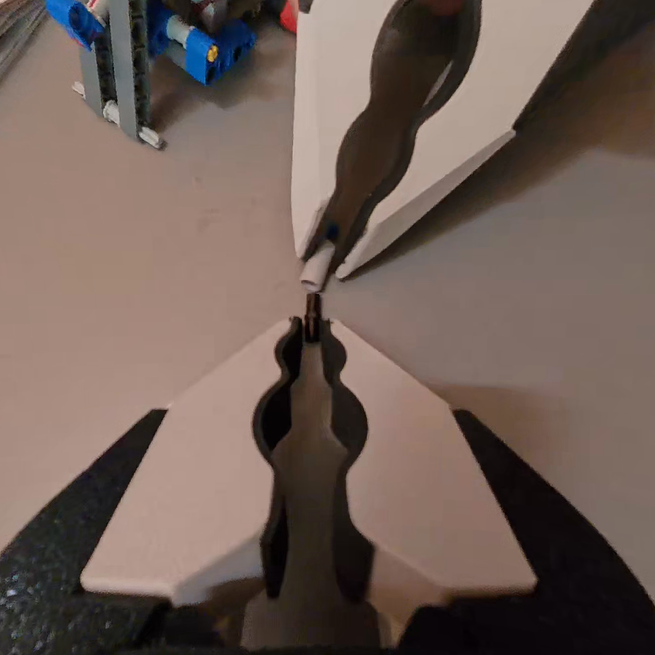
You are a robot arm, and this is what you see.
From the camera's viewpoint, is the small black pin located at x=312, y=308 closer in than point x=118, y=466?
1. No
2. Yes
1
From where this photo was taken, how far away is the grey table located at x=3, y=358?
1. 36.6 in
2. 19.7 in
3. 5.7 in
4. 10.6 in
3
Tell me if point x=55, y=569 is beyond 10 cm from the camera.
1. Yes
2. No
2
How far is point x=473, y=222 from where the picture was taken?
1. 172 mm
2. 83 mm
1
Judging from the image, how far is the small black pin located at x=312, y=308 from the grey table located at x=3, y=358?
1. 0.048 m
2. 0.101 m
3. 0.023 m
2
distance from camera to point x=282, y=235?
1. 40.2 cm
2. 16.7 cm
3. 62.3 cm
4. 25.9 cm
2
